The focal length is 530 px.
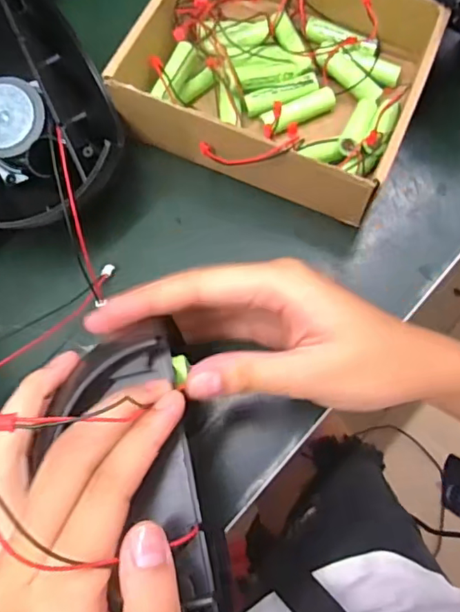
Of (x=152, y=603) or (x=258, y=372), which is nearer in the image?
(x=152, y=603)

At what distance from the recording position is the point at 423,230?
0.313m

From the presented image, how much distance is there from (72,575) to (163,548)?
2.9 centimetres

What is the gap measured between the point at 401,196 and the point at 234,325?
0.455 feet

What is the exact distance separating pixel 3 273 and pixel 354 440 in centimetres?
36.9

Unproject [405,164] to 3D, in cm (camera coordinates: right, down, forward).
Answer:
(11.3, -9.1, 32.3)

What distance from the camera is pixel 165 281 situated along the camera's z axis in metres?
0.224

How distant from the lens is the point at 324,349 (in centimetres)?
21.8

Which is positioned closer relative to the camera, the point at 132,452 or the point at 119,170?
the point at 132,452

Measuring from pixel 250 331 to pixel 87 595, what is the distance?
0.455ft

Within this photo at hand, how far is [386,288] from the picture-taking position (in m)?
0.304

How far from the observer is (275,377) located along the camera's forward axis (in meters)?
0.218

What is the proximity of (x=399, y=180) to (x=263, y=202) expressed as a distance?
3.45 inches

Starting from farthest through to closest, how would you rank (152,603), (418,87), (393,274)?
(393,274), (418,87), (152,603)

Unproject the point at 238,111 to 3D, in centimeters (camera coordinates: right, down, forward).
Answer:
(0.7, -12.4, 32.9)

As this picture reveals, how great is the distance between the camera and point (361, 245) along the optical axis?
0.313m

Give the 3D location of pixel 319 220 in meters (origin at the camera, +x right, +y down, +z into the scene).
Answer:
(0.057, -0.053, 0.319)

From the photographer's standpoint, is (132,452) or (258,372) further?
(258,372)

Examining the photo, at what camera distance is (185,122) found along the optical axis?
0.966 ft

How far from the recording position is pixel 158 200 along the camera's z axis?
0.328m

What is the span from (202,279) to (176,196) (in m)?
0.122

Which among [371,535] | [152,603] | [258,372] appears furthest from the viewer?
[371,535]

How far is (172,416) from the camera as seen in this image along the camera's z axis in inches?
8.09
